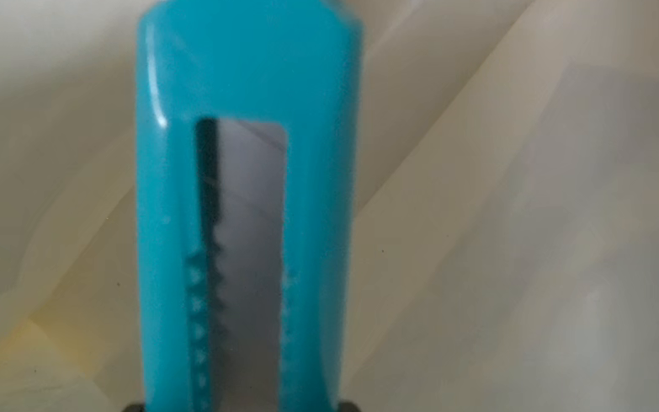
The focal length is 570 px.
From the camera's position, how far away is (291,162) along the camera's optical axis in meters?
0.07

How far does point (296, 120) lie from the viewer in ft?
0.23

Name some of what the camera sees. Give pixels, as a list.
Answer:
- art knife [243,194]

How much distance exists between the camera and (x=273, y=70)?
68 millimetres

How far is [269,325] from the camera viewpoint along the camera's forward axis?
0.266ft

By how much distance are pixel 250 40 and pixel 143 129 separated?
0.057ft

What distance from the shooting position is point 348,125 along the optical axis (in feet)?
0.24

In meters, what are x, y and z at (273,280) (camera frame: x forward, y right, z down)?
(0.079, -0.008, 0.009)

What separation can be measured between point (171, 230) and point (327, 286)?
2.2cm

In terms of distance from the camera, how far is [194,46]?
66mm

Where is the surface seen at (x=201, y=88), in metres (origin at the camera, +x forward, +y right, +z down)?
(0.068, -0.016, -0.014)

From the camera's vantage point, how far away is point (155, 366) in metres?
0.08

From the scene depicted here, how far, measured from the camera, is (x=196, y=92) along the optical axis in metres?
0.07

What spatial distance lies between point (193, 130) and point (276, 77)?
0.01 meters
